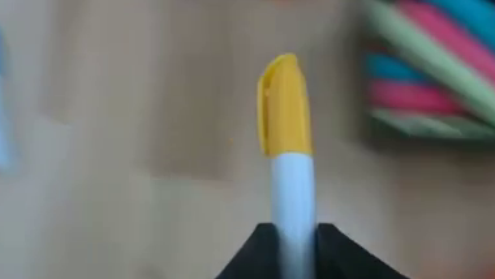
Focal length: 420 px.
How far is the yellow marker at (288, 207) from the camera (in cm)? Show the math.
Actual size: about 1.1 cm
Edges: (272, 209), (315, 205)
Size in the image = sqrt((315 - 272)^2 + (209 - 205)^2) = 43 px
Distance from the camera = focal length * actual size / size in the image = 420 * 1.1 / 43 = 10.7 cm
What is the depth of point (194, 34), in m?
0.241
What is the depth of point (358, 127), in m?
0.241
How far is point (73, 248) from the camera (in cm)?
19.5
